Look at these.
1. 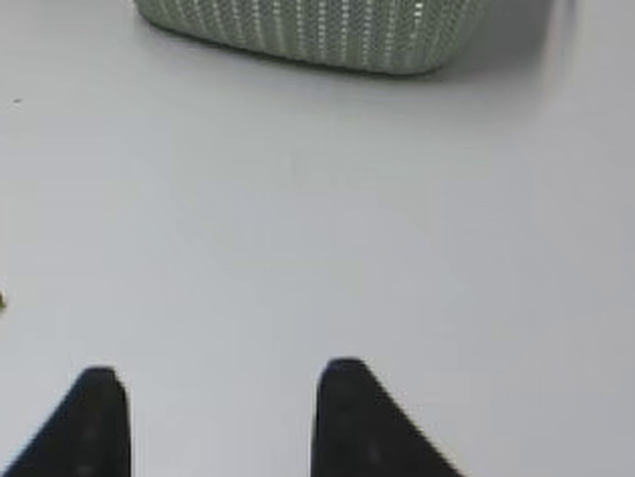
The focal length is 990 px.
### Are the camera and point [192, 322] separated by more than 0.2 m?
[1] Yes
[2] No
[1]

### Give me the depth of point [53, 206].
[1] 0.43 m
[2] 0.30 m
[1]

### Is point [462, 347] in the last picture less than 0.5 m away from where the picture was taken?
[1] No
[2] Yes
[2]

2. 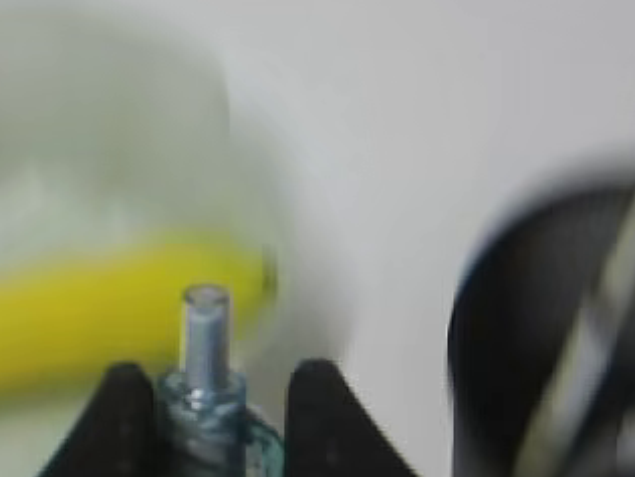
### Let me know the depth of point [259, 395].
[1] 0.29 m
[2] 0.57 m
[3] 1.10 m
[1]

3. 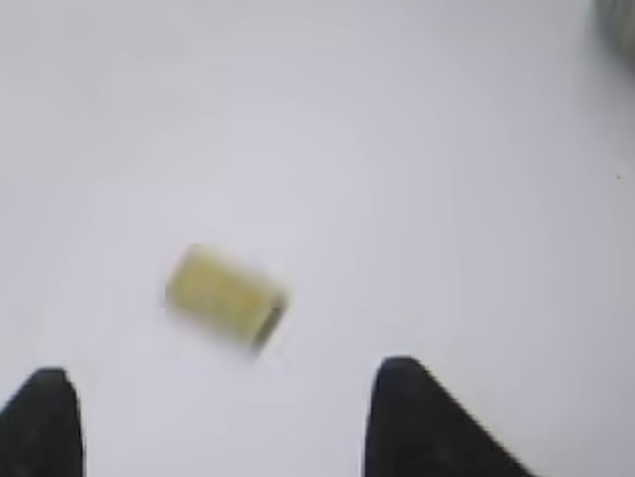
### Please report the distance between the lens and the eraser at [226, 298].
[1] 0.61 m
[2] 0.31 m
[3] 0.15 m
[2]

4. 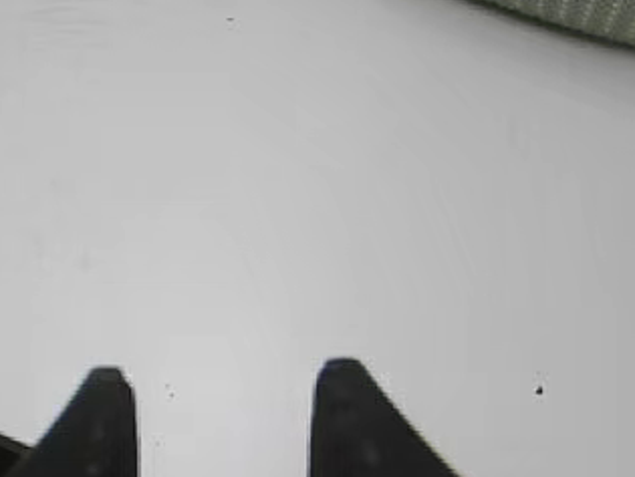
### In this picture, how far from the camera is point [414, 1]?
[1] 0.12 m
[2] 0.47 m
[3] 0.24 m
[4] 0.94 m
[2]

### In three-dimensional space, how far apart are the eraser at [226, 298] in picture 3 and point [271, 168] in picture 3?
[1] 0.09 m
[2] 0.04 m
[2]

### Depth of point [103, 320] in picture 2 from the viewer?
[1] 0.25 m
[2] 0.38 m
[1]

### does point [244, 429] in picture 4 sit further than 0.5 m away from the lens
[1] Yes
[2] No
[2]

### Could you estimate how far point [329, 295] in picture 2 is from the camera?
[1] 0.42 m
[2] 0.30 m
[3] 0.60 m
[2]

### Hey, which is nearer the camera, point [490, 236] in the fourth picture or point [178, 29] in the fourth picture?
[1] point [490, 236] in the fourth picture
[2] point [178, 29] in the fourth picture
[1]

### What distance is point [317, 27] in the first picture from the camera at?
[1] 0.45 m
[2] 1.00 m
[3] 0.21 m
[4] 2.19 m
[1]

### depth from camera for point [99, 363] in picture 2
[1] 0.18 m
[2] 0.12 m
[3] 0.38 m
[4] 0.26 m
[4]

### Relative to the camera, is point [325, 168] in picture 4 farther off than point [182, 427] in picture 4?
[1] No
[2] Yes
[2]

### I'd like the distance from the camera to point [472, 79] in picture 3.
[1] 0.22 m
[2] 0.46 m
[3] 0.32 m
[3]

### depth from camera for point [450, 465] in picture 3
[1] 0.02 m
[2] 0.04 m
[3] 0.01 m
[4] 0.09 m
[4]

